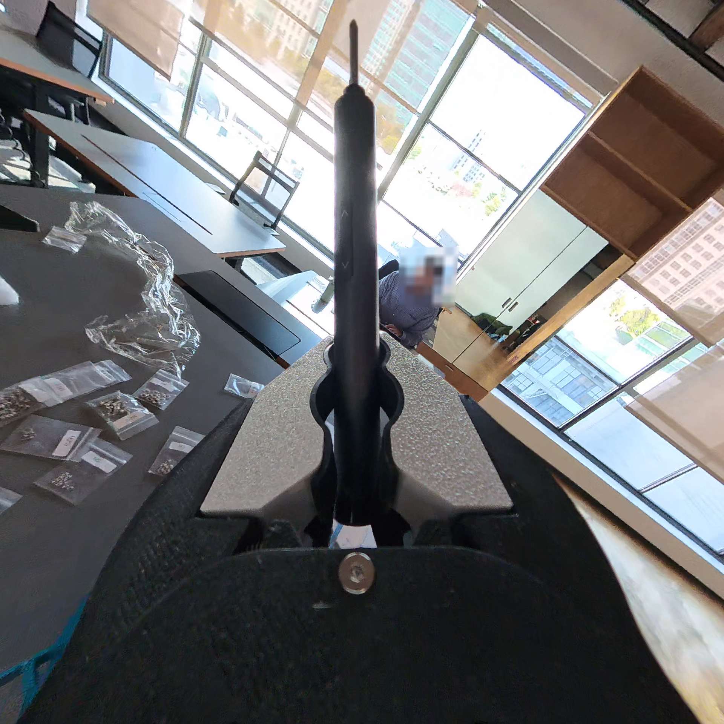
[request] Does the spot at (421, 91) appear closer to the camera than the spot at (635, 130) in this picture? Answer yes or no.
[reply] no
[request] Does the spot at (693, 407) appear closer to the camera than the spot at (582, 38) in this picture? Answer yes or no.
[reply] no
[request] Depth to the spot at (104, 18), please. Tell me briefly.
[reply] 10.5 feet, roughly.
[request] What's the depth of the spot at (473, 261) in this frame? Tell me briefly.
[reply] I'd say 10.1 feet.
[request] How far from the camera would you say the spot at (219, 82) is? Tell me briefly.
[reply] Depth: 10.9 feet.
